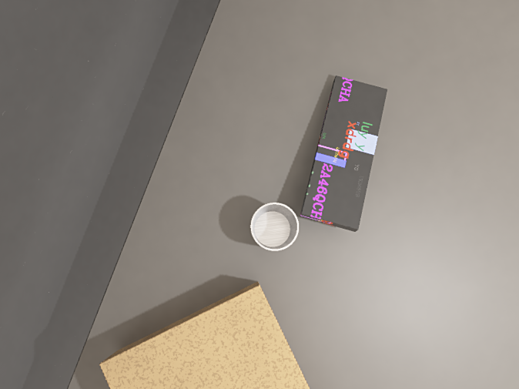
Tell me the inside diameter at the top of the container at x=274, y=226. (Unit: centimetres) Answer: 5.7
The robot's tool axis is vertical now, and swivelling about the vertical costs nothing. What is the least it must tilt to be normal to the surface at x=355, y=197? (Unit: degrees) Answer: 10
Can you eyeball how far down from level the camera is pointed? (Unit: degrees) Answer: 82
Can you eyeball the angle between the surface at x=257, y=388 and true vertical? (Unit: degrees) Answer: 90
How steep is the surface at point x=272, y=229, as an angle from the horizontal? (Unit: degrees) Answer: 0
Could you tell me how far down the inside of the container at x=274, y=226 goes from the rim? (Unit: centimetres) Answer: 5.6
